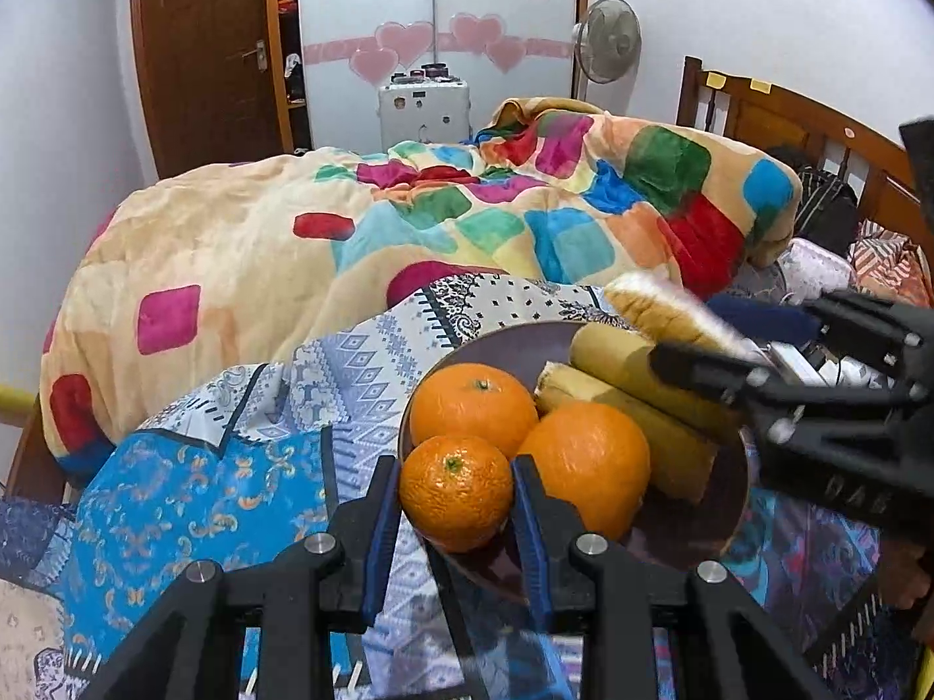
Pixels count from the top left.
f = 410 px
> After spinning the image half a turn, is the wooden headboard at (758,116) on the right-hand side?
no
> After a quarter turn to the left, which edge would the wooden headboard at (758,116) be closer to, the top or bottom?
top
